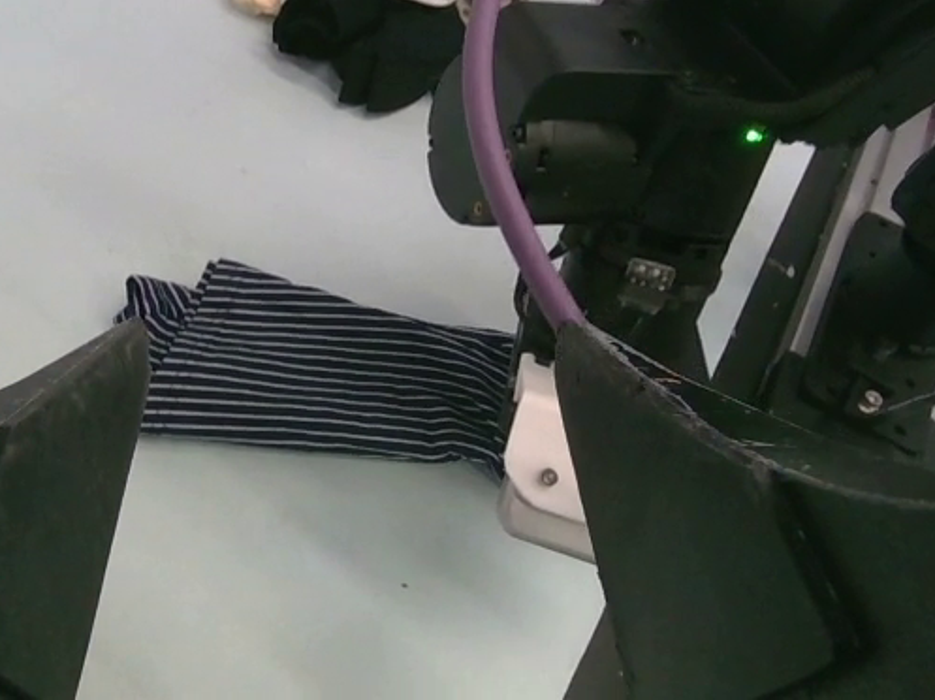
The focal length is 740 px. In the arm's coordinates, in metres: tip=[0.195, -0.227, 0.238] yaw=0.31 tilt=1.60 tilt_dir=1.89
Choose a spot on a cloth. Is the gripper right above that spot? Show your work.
Cloth: at (273, 362)
Going straight down, the gripper lands at: (296, 641)
Offset right in the image ≈ -0.021 m
Offset up in the image ≈ 0.133 m
Image right, in the arm's axes = (cos(yaw), sin(yaw)) = (cos(0.31), sin(0.31)) = (0.952, 0.305)
Image up, in the arm's axes = (-sin(yaw), cos(yaw)) = (-0.305, 0.952)
Move = offset right × image right + offset up × image up = -0.021 × (0.952, 0.305) + 0.133 × (-0.305, 0.952) = (-0.061, 0.120) m
New position = tip + move = (0.195, -0.227) + (-0.061, 0.120) = (0.134, -0.107) m
Distance to move = √((-0.061)² + 0.120²) = 0.135 m
Lined up (within 0.02 m)? 0.135 ≥ 0.02, so no
